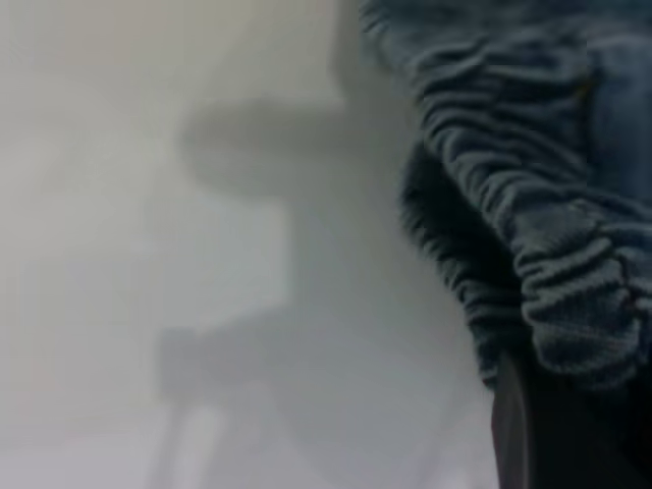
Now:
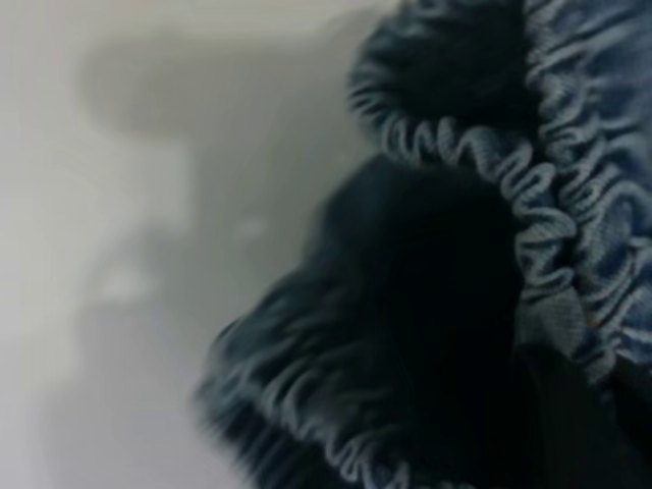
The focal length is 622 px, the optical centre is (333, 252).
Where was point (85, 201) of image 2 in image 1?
out of view
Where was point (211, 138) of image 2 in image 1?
out of view
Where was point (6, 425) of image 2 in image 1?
out of view
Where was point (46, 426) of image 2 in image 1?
out of view
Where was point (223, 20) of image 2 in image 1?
out of view
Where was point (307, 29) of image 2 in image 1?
out of view
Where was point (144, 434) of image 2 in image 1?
out of view
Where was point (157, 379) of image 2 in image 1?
out of view
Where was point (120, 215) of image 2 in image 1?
out of view
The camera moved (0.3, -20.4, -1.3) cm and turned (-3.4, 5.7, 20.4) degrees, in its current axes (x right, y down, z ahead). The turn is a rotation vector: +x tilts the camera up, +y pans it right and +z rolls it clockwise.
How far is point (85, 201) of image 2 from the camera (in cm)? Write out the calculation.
Same point in image 1: out of view, so can't triangulate
Estimated depth: about 19.3 cm
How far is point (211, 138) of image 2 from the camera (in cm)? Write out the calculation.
Same point in image 1: out of view, so can't triangulate
Estimated depth: about 19.8 cm
